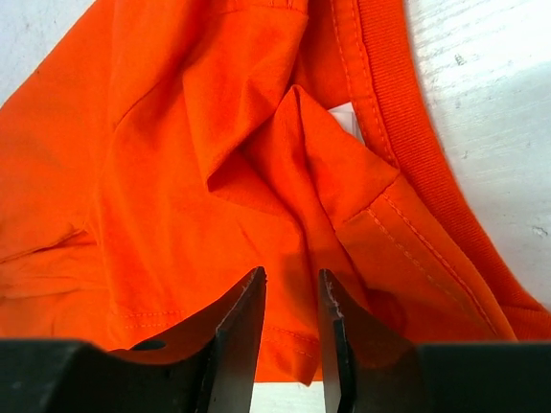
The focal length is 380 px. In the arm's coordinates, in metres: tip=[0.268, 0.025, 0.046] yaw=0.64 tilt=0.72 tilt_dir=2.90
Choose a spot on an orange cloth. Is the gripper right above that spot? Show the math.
Orange cloth: at (177, 158)
Spot straight below the gripper: (306, 266)
Error right in the image ≈ -0.083 m
Error up in the image ≈ 0.037 m
Image right, in the arm's axes = (cos(yaw), sin(yaw)) = (cos(0.64), sin(0.64)) = (0.802, 0.597)
Image up, in the arm's axes = (-sin(yaw), cos(yaw)) = (-0.597, 0.802)
Move = error right · image right + error up · image up = -0.083 · (0.802, 0.597) + 0.037 · (-0.597, 0.802) = (-0.089, -0.020) m
Goal = tip + move = (0.268, 0.025) + (-0.089, -0.020) = (0.179, 0.005) m
Length of the move = √((-0.089)² + (-0.020)²) = 0.091 m
Lined up (within 0.02 m)? 0.091 ≥ 0.02, so no
